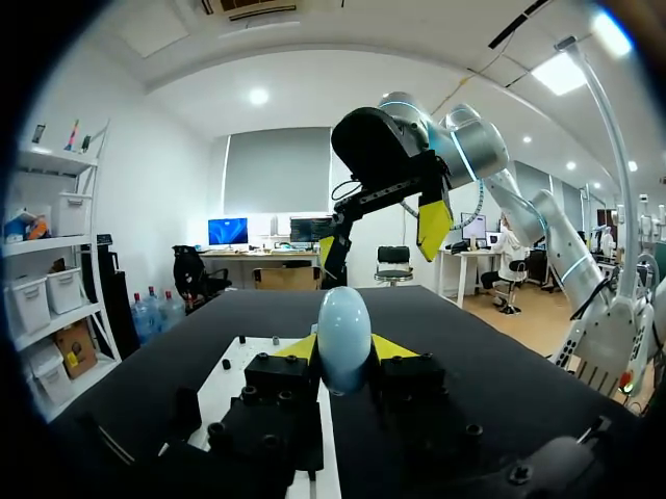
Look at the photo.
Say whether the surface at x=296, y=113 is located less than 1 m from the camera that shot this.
No
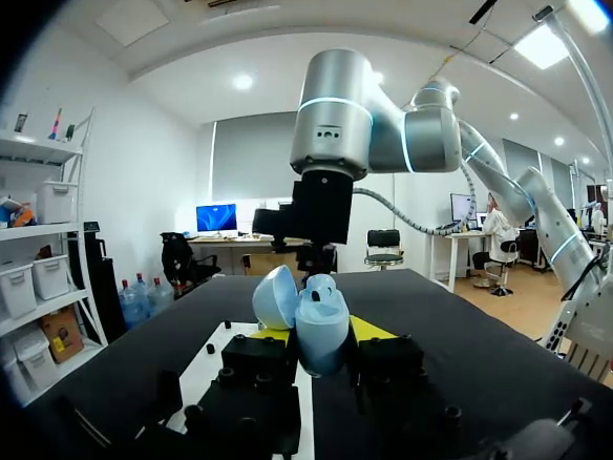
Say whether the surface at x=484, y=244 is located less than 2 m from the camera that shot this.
No
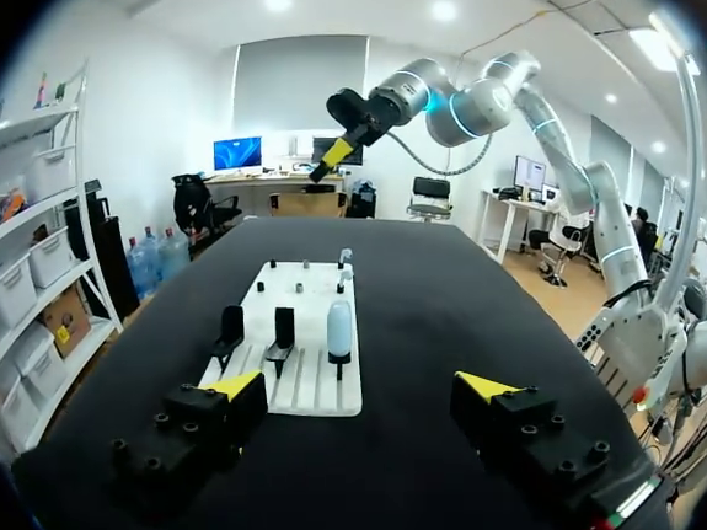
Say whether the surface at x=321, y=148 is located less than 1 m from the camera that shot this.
No
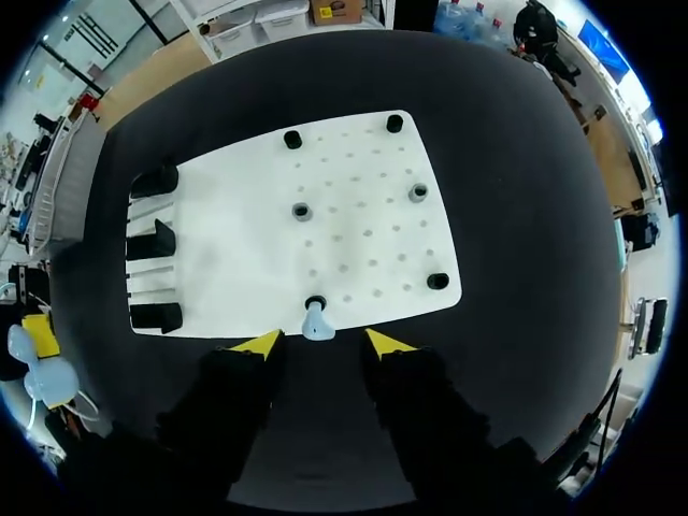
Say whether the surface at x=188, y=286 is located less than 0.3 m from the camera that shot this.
Yes
